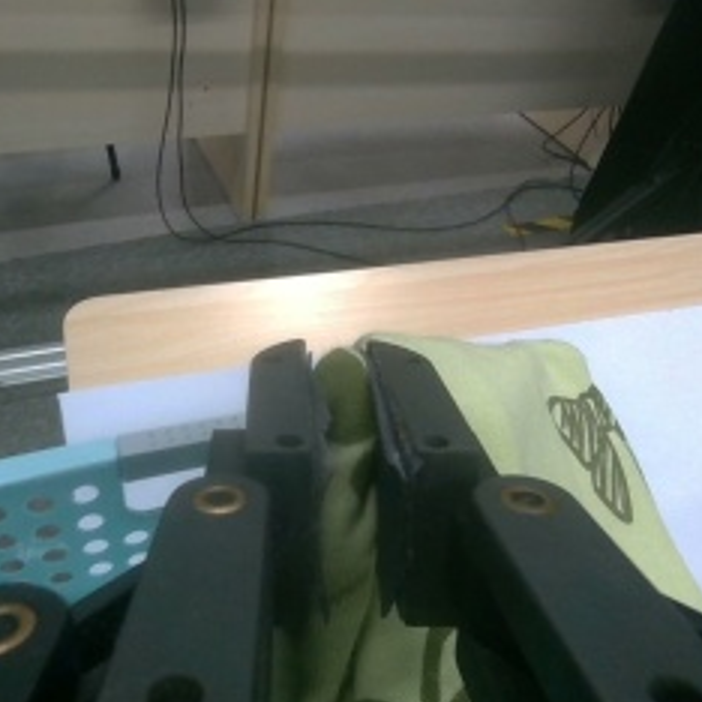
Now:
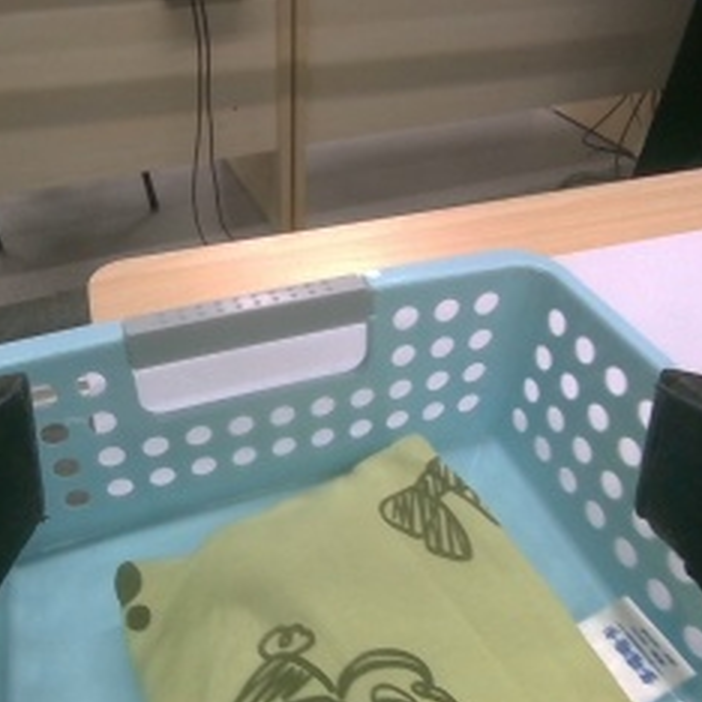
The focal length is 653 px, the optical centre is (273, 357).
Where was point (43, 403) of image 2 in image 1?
[42, 511]
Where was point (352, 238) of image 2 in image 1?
[318, 290]
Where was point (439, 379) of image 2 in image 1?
hidden
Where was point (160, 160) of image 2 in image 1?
[126, 135]
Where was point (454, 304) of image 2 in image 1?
hidden
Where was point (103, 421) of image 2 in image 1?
[92, 521]
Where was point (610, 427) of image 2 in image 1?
hidden
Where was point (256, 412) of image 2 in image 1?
hidden
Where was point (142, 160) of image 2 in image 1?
[108, 133]
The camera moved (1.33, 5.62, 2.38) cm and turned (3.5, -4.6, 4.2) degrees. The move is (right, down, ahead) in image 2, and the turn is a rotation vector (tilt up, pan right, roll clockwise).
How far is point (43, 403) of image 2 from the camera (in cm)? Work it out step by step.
In image 1: (42, 511)
Lens distortion: small
With the camera's turn undone = (42, 511) rotated by (-3.5, 4.6, -4.2) degrees = (109, 564)
Shift in y = 564 - 403 = 161 px
Pixels from centre = 564 - 357 = 207 px
Depth = (focal length * move down - pixels from centre * move ahead) / shift = (653 * 5.62 - 207 * 2.38) / 161 = (3669.86 - 492.66) / 161 = 3177.2 / 161 = 19.7 cm
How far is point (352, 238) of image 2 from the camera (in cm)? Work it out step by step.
In image 1: (318, 290)
Lens distortion: small
With the camera's turn undone = (318, 290) rotated by (-3.5, 4.6, -4.2) degrees = (367, 325)
Shift in y = 325 - 238 = 87 px
Pixels from centre = 325 - 357 = -32 px
Depth = (focal length * move down - pixels from centre * move ahead) / shift = (653 * 5.62 - (-32) * 2.38) / 87 = (3669.86 - (-76.16)) / 87 = 3746.02 / 87 = 43.1 cm
